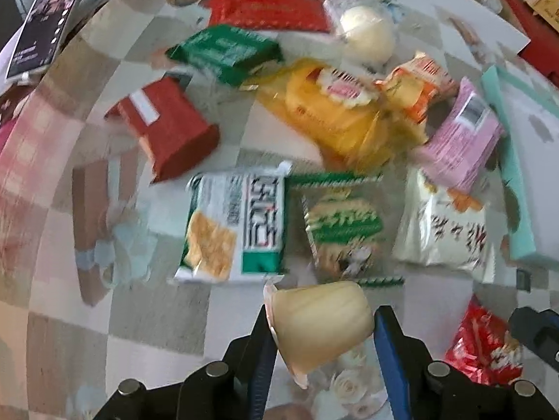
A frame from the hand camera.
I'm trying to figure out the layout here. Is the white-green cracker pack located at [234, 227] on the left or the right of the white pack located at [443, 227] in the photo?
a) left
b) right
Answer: a) left
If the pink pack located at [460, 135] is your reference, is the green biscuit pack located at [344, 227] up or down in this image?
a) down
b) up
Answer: a) down
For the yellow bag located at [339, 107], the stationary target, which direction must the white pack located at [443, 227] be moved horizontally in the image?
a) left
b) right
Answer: a) left
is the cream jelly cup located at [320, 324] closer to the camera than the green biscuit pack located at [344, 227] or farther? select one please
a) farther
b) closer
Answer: b) closer
